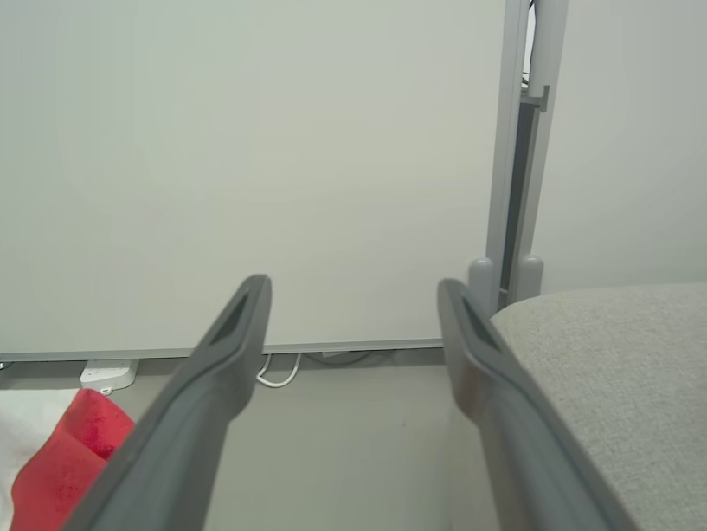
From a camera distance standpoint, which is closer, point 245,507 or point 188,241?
point 245,507

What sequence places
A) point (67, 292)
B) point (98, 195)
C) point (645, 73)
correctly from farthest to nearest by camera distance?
point (67, 292), point (98, 195), point (645, 73)

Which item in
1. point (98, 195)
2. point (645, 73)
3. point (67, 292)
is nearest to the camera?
point (645, 73)

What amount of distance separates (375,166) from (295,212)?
14.6 cm

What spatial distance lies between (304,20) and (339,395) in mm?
607

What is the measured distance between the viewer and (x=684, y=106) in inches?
22.62

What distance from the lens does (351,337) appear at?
78.5 centimetres

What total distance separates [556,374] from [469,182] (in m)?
0.391

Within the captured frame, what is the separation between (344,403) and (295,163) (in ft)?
1.409

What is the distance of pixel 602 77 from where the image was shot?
564mm

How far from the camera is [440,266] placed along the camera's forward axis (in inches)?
27.92

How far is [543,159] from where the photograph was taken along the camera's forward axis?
621 millimetres

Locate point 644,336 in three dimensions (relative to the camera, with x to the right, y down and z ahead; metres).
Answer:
(0.224, 0.055, 0.319)

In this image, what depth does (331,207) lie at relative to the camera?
2.189 ft

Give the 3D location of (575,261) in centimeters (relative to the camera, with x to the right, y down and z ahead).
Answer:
(36.9, -0.7, 69.7)

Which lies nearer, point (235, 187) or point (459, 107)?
point (459, 107)

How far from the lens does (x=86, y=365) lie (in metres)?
0.908

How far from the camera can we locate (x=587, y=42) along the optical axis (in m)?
0.545

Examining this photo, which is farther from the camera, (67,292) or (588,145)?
(67,292)

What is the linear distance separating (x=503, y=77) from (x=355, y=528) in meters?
0.644

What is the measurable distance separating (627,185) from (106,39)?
775 millimetres

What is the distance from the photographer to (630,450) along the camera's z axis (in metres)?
0.239

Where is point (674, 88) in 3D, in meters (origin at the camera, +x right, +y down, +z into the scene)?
(0.441, -0.243, 0.565)
